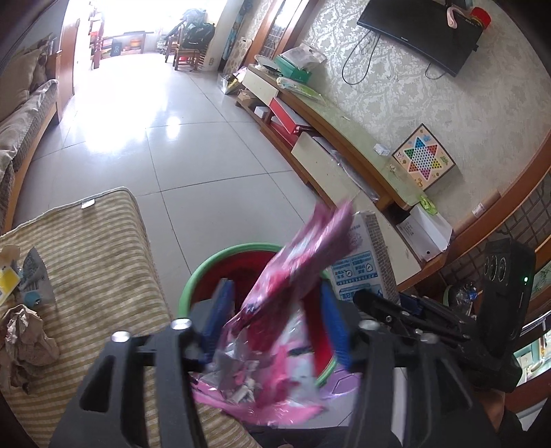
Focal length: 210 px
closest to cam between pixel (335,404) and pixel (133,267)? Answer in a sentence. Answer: It looks like pixel (133,267) is nearer.
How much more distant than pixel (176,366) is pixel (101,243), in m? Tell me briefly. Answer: Estimated 0.154 metres.
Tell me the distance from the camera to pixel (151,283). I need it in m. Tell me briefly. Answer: 0.216 metres, roughly.
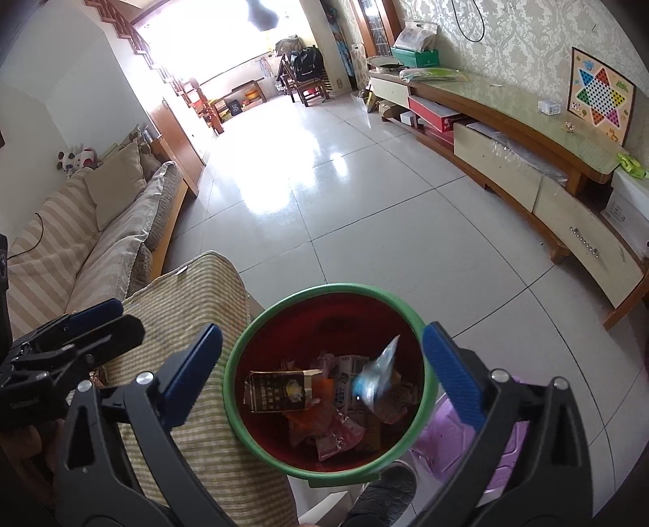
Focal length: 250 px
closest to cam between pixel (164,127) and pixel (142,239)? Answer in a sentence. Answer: It looks like pixel (142,239) is nearer.
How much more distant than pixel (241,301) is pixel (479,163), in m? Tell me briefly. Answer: Estimated 0.410 metres.
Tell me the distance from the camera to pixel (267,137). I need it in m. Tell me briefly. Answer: 2.157 metres, roughly.
